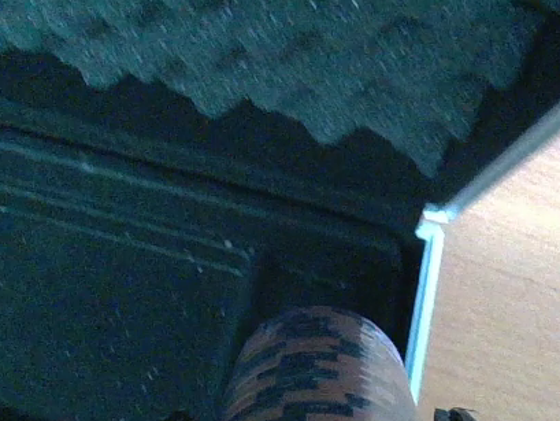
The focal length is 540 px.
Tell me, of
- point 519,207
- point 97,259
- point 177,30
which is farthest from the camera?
point 519,207

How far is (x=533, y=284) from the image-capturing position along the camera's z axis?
19.0 cm

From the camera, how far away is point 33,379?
6.34 inches

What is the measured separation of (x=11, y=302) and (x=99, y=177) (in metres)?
0.05

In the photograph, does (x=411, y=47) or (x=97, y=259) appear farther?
(x=97, y=259)

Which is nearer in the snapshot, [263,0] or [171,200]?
[263,0]

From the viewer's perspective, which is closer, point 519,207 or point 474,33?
point 474,33

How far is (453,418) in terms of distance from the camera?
8.4cm

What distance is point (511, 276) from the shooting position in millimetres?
191

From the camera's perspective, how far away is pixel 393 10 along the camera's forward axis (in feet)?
0.35

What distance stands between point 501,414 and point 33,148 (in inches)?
6.68

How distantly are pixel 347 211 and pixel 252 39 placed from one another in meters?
0.06

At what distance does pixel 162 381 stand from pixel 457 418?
0.341 ft

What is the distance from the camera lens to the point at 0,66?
162mm

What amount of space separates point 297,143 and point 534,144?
70mm

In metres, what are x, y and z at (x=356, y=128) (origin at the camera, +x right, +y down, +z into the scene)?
(0.022, -0.023, 0.151)

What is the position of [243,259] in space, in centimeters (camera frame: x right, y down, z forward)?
(-1.1, 1.6, 17.0)

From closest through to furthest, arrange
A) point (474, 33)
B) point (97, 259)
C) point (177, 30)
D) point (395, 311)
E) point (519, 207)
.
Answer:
point (474, 33)
point (177, 30)
point (395, 311)
point (97, 259)
point (519, 207)

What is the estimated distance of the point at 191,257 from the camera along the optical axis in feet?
0.59

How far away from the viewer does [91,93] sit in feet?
0.53

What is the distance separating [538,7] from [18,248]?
0.16m

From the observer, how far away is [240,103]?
0.16 metres

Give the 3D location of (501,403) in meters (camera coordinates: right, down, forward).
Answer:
(0.075, 0.065, 0.172)
